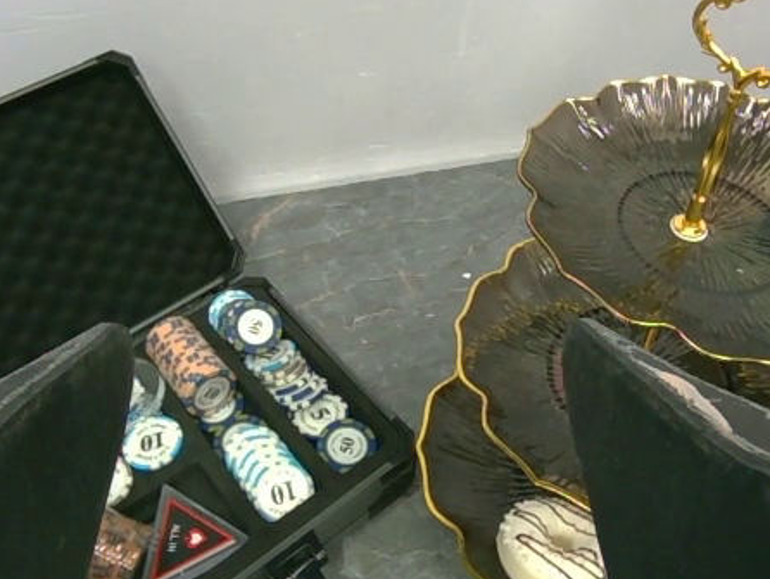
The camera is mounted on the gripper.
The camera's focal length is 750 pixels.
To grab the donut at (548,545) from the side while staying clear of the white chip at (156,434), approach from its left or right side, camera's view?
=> Right
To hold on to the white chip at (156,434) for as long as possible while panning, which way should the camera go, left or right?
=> Left
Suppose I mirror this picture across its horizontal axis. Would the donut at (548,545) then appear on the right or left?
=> Right
